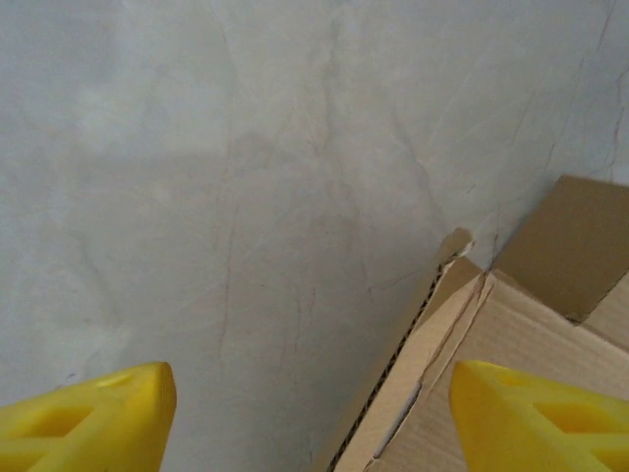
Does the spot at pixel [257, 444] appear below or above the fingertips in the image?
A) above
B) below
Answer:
B) below
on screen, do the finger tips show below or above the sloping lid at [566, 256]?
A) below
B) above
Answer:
A) below
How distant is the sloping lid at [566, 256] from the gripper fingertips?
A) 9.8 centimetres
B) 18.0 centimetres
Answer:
A) 9.8 centimetres
